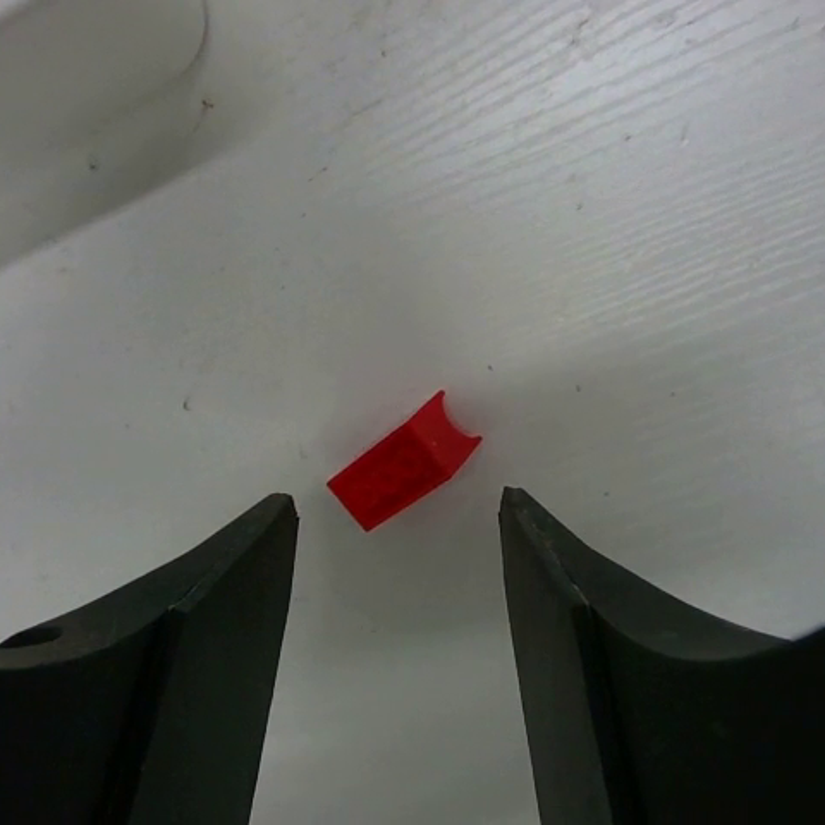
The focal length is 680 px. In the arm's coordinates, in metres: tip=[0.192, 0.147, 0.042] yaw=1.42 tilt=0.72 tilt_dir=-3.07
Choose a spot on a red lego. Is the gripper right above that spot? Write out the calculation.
Red lego: pixel (423, 454)
Going straight down, the gripper lands at: (407, 492)
Gap right in the picture: about 0.005 m
Gap up in the picture: about 0.010 m
Picture right, in the arm's axes = (cos(yaw), sin(yaw)) = (cos(1.42), sin(1.42)) = (0.150, 0.989)
Picture up, in the arm's axes = (-sin(yaw), cos(yaw)) = (-0.989, 0.150)
Move = gap right * picture right + gap up * picture up = 0.005 * (0.150, 0.989) + 0.010 * (-0.989, 0.150) = (-0.009, 0.006) m
Target = tip + move = (0.192, 0.147) + (-0.009, 0.006) = (0.183, 0.153) m
Length of the move = sqrt((-0.009)^2 + 0.006^2) = 0.011 m
Lined up (within 0.02 m)? 0.011 < 0.02, so yes
